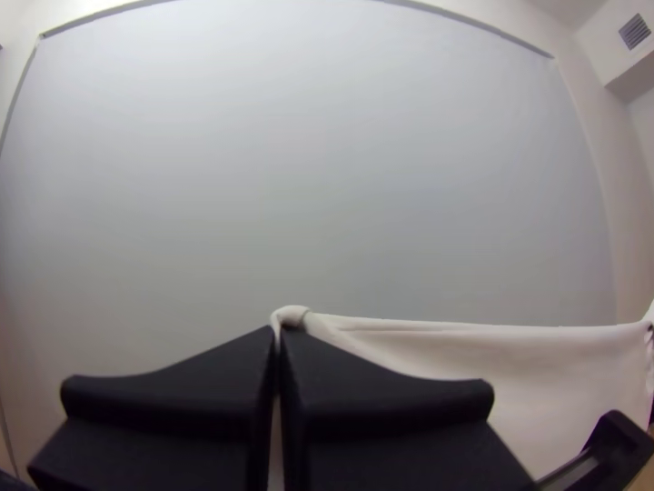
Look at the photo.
How far from the spot at (366, 125) is the spot at (111, 144) in m?
Just about 0.542 m.

What distance separates the spot at (119, 58) from the spot at (459, 151) in m?
Around 0.855 m.

please estimate depth for the spot at (459, 151)
Give it in m.
0.662 m.

Could you tell me how far apart the spot at (64, 109) and the spot at (25, 123) really are in m?
Straight line: 0.141 m.

please estimate depth for the spot at (64, 109)
Give it in m.
It's 0.504 m away.

How far from the camera would you say the spot at (25, 123) is in m?
0.476 m from the camera.

